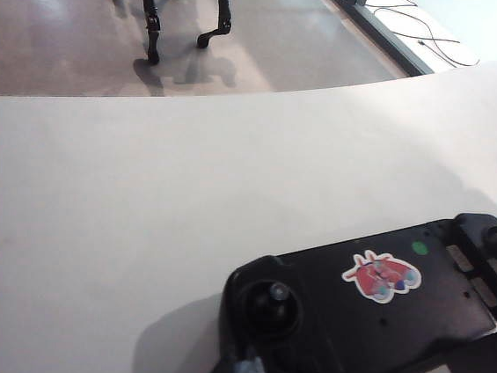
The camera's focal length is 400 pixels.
Right or left: which way to slide the gripper toward the reddish sticker? right
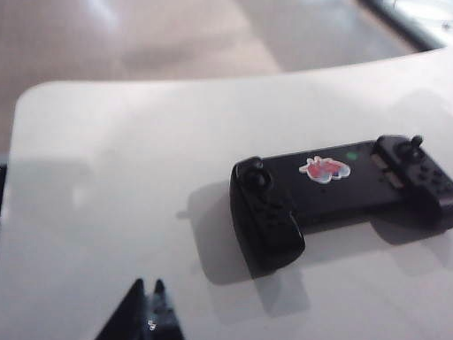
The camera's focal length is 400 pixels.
Right or left: which way to slide the gripper toward the reddish sticker? right
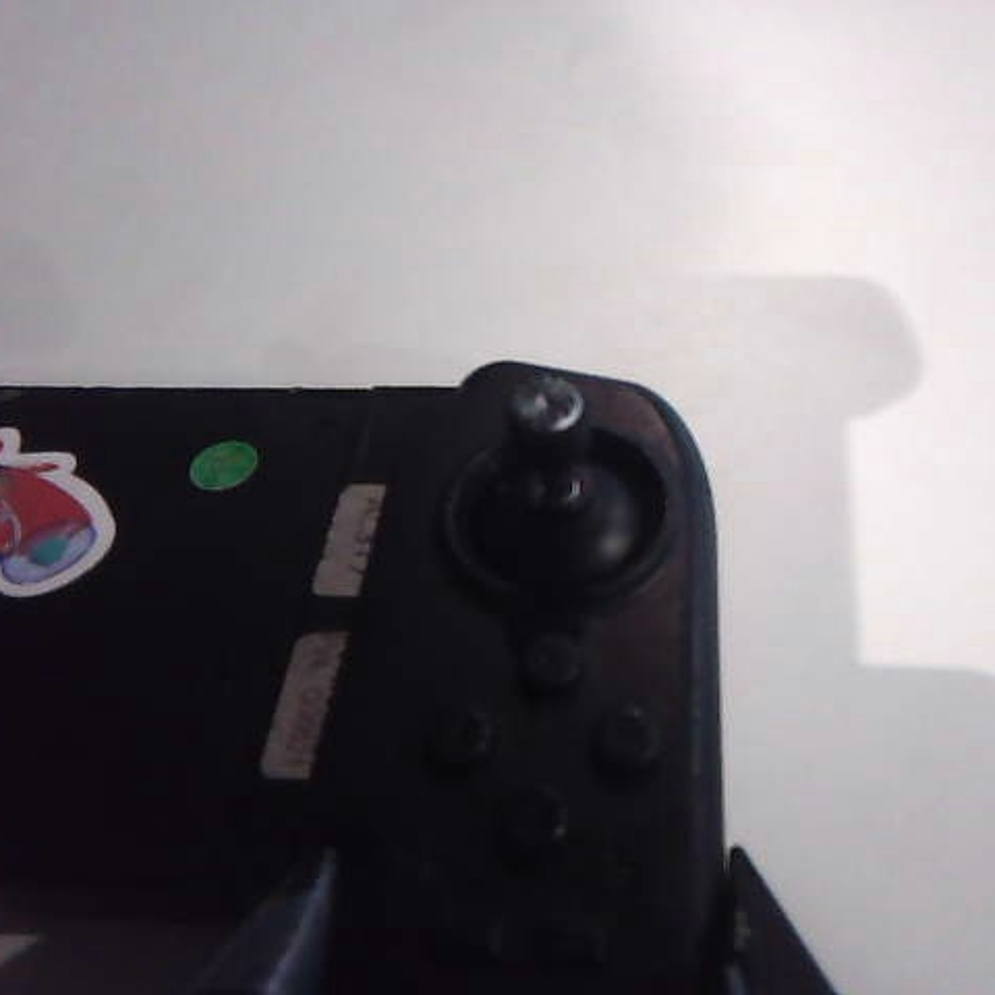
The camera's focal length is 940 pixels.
Right or left: which way to slide the gripper toward the reddish sticker? left
